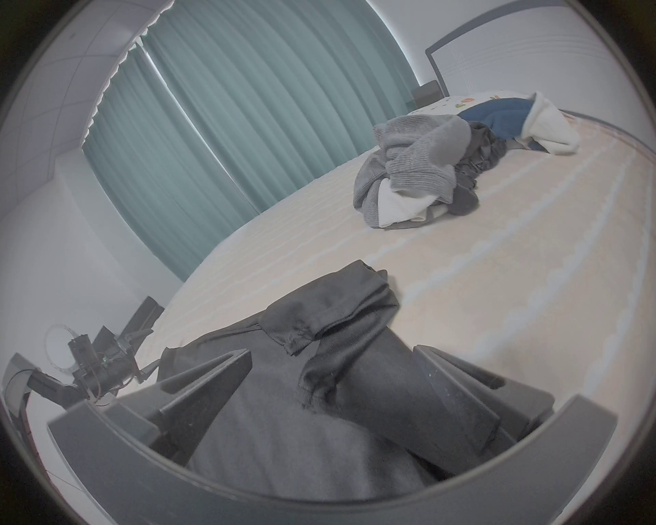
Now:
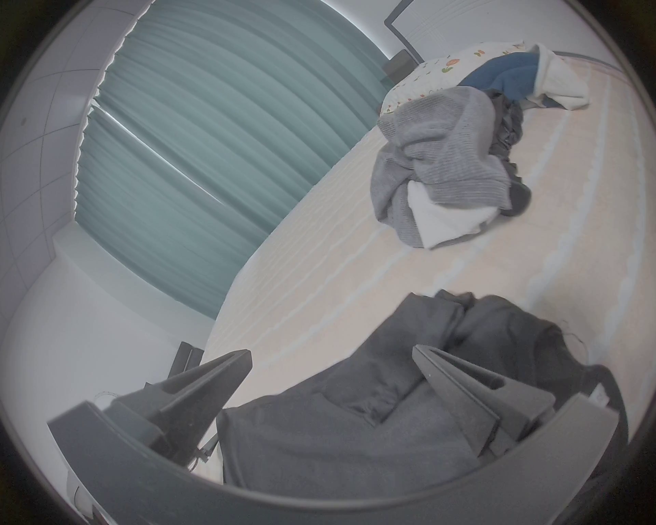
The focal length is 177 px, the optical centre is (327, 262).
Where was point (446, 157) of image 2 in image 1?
[406, 155]
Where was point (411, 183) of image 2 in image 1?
[385, 179]
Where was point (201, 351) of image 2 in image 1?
[162, 308]
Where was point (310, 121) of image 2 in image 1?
[330, 120]
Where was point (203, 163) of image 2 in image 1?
[220, 128]
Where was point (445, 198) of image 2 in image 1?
[398, 184]
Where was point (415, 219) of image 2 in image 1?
[378, 204]
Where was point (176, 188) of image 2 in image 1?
[187, 144]
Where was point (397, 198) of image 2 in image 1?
[372, 189]
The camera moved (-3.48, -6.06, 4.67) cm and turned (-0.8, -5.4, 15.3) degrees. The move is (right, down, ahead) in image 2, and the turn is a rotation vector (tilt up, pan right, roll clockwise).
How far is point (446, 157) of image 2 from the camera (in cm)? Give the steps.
In image 1: (406, 155)
Lens distortion: too large to triangulate
Depth by eye: about 12.9 cm
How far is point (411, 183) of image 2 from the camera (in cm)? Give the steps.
In image 1: (385, 179)
Lens distortion: too large to triangulate
Depth by eye: about 21.3 cm
